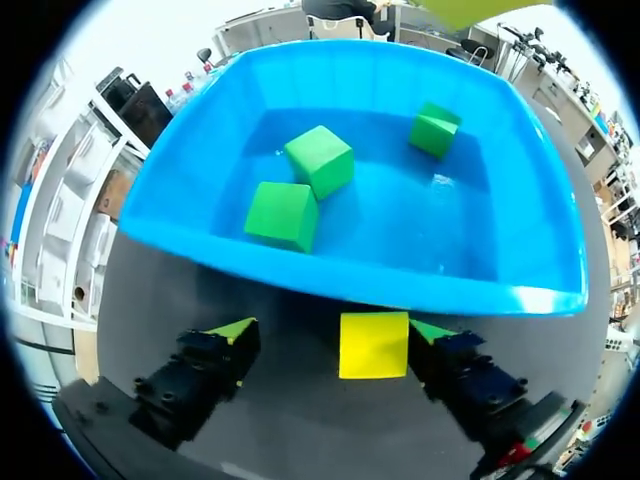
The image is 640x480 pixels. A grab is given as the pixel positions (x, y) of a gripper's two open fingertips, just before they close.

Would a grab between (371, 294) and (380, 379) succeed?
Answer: Yes

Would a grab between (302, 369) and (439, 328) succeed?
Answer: Yes

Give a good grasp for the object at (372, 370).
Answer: [[322, 339], [417, 335]]

